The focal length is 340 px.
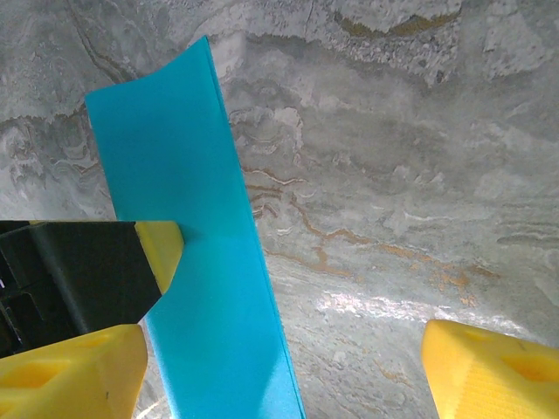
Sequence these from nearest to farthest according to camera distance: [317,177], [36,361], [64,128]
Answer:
[36,361] < [317,177] < [64,128]

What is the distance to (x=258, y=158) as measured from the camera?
0.151 metres

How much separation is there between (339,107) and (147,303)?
0.113 metres

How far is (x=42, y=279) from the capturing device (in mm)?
124

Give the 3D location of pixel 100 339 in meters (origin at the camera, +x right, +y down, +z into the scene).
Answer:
(-0.043, 0.031, 0.081)

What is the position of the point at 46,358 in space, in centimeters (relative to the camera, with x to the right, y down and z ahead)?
(-5.0, 3.2, 7.2)

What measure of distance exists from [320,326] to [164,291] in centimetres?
7.1

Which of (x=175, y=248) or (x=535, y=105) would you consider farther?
(x=175, y=248)

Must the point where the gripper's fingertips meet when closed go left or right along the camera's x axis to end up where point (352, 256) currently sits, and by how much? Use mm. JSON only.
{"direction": "right", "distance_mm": 27}

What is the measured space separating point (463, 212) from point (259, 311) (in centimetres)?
10.2

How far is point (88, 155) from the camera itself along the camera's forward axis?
252 millimetres

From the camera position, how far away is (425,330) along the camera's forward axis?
0.093 meters

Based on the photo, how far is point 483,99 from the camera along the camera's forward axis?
96 mm

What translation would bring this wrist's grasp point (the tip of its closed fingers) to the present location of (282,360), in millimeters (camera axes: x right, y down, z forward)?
(0, 37, 71)

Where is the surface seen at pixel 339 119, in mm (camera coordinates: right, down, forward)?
(21, -33, 124)

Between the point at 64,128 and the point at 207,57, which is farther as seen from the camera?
the point at 64,128

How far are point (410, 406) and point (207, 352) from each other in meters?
0.107

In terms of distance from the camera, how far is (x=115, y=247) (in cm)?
13.8

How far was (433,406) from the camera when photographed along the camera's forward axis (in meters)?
0.124

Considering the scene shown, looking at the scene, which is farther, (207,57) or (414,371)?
(207,57)

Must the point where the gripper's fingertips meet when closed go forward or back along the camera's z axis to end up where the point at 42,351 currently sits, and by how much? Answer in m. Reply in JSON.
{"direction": "back", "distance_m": 0.018}

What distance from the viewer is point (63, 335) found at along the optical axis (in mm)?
129

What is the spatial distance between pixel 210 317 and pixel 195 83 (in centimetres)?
12.0

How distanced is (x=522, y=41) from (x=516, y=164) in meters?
0.032

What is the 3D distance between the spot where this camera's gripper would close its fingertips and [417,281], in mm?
54

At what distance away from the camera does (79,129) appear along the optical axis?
0.252 meters

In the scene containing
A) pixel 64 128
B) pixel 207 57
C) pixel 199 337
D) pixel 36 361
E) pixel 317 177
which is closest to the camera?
pixel 36 361
